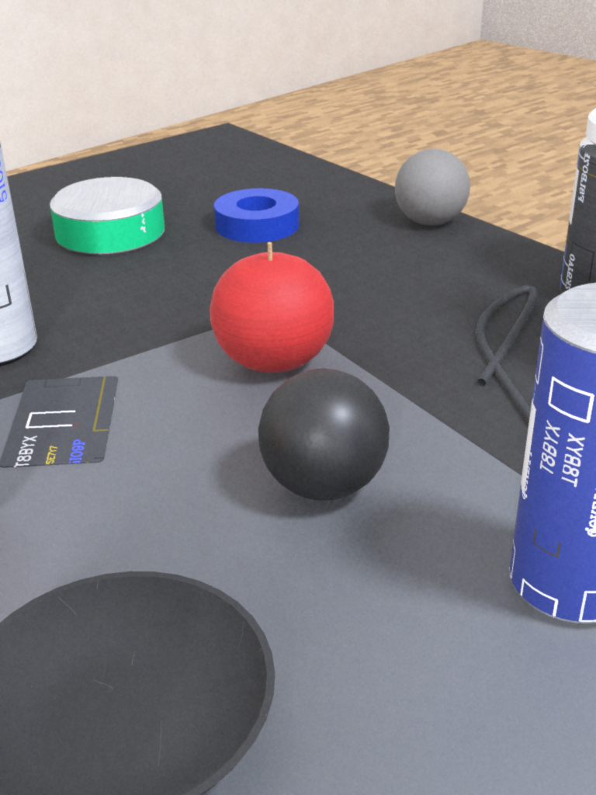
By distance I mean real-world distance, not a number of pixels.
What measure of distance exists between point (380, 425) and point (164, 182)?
19.27 inches

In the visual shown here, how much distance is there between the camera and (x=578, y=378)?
337 millimetres

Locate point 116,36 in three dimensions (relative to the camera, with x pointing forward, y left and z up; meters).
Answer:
(2.889, 0.547, 1.087)

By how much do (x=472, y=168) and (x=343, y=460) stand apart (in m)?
2.466

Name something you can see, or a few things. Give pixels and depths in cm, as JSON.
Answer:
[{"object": "bowl", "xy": [129, 687], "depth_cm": 36.8}]

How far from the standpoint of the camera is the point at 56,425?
527 millimetres

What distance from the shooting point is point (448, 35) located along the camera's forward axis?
156.35 inches

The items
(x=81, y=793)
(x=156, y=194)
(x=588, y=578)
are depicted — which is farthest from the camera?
(x=156, y=194)

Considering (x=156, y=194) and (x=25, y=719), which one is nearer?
(x=25, y=719)

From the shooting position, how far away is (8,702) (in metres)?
0.356

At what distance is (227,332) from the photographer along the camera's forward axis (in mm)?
541

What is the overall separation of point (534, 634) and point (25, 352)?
355mm

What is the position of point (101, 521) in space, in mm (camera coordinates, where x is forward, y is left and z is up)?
(458, 94, -59)

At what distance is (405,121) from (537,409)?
293.8 cm

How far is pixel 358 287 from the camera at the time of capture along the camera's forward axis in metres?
0.673

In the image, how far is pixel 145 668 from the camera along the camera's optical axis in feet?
1.233

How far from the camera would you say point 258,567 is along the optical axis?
42.9cm

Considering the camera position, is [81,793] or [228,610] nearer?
[81,793]
